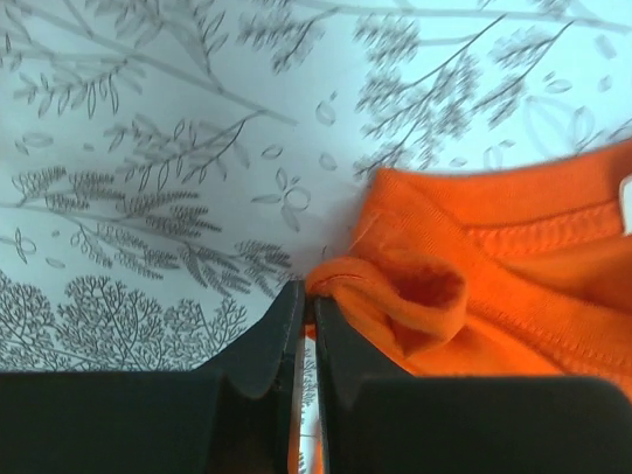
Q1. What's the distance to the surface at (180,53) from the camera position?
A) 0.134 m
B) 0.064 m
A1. A) 0.134 m

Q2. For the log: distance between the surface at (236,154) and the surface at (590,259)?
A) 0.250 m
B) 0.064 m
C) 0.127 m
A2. C) 0.127 m

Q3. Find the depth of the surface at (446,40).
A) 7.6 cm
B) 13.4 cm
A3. B) 13.4 cm

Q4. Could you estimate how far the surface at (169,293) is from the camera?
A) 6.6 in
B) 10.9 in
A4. A) 6.6 in

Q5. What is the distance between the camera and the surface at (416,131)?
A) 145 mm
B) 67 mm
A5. A) 145 mm

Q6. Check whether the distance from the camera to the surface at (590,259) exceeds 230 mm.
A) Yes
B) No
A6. B) No

